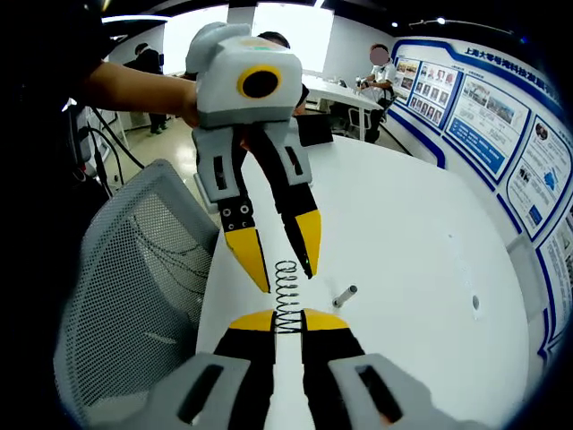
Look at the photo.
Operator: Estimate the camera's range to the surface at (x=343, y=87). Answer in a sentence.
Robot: The surface at (x=343, y=87) lies at roughly 238.8 cm from the camera.
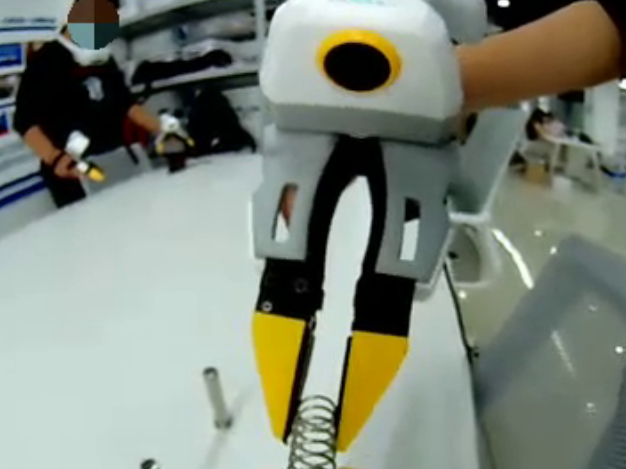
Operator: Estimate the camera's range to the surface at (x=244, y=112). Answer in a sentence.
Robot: The surface at (x=244, y=112) lies at roughly 256.8 cm from the camera.
